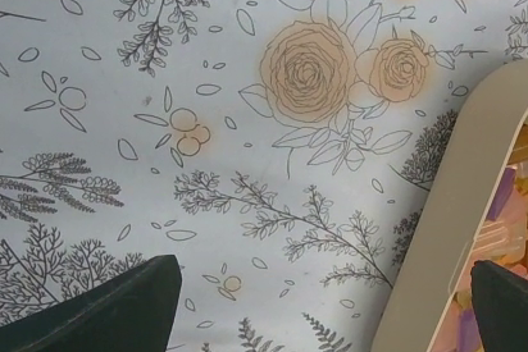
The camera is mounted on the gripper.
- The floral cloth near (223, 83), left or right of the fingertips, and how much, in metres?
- Left: 0.038 metres
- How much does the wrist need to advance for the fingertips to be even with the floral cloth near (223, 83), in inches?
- 2.8 inches
